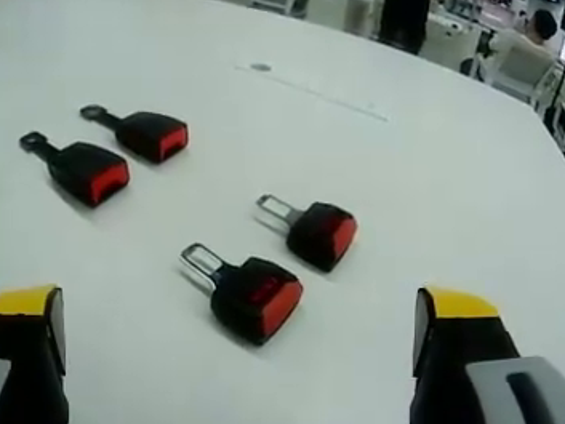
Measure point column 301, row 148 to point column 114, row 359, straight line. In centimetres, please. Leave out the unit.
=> 31.0
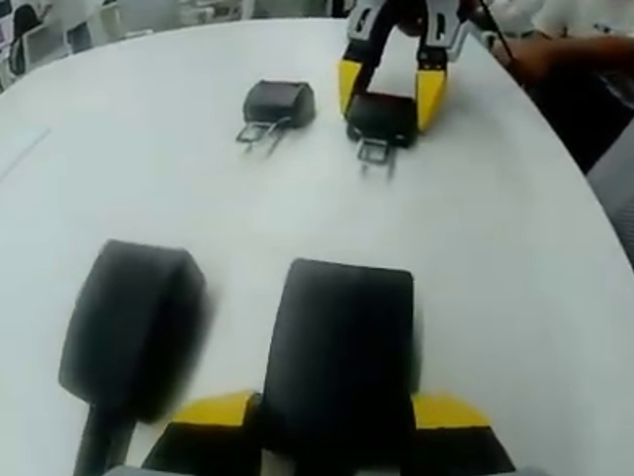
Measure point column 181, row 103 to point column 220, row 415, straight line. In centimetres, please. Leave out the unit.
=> 31.8
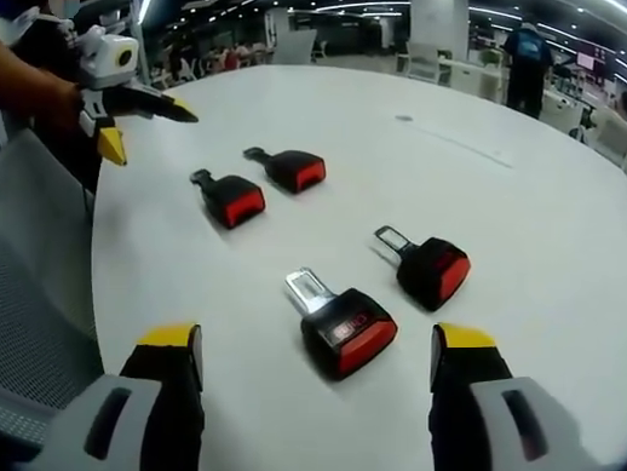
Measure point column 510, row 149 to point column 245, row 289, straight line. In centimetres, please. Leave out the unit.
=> 53.7
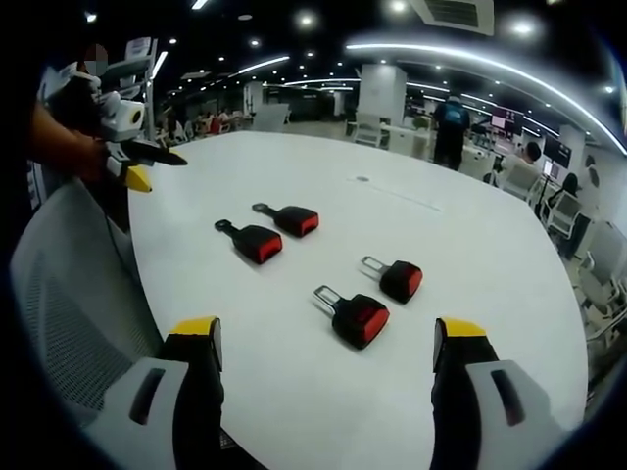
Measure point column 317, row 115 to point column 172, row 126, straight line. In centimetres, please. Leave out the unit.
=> 402.2
